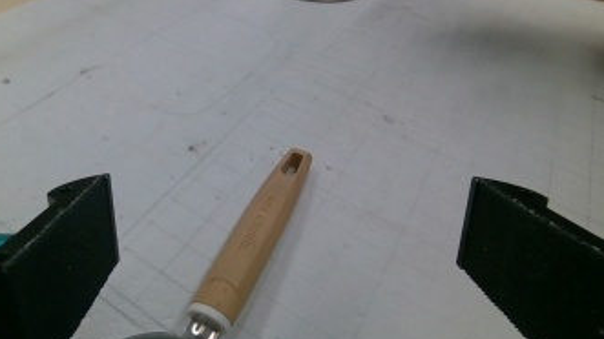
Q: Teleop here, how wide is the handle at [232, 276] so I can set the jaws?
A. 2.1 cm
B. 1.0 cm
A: A.
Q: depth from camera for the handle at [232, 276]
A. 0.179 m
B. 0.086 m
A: A.
